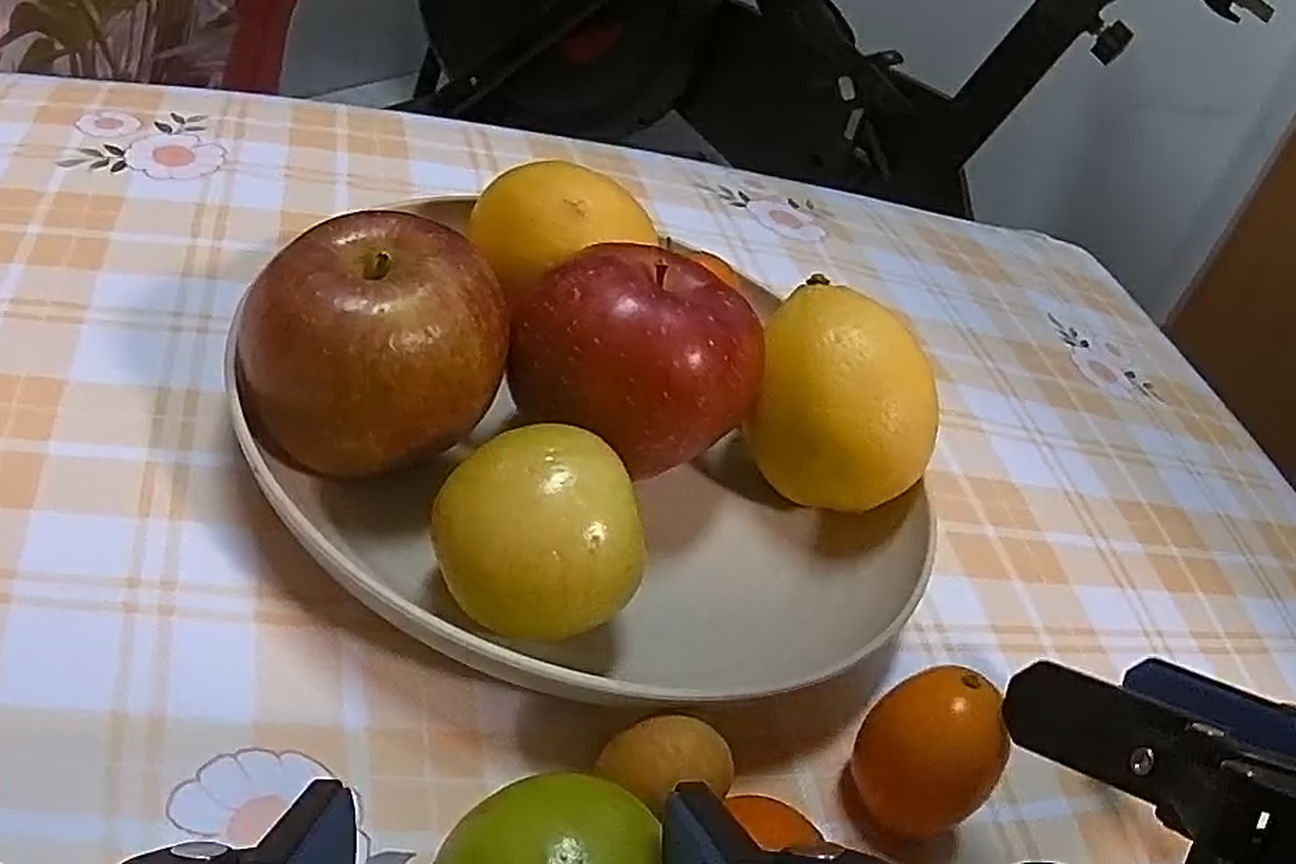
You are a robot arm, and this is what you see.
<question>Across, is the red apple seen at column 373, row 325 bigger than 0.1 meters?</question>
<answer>no</answer>
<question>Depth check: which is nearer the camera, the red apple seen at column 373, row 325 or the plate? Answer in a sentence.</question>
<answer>The closer one is the red apple.</answer>
